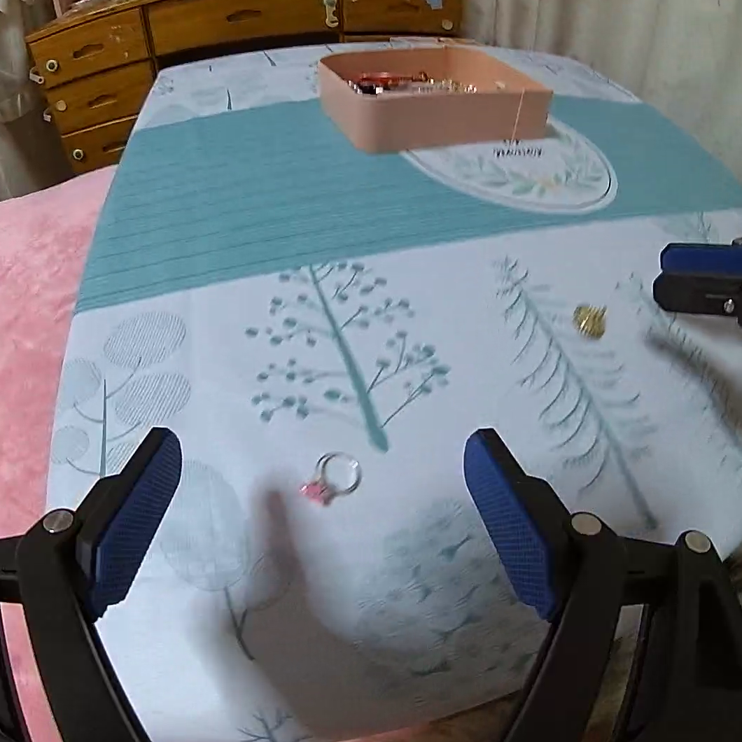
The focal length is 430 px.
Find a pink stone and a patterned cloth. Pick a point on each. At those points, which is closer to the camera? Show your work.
Pink stone: at (336, 475), depth: about 15.6 cm
Patterned cloth: at (391, 339), depth: about 19.5 cm
Comparison: 15.6 < 19.5
Answer: pink stone
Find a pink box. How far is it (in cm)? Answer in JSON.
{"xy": [449, 122], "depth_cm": 29.1}
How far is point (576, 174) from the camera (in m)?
0.28
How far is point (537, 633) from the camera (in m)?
0.11
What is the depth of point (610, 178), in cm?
28.5
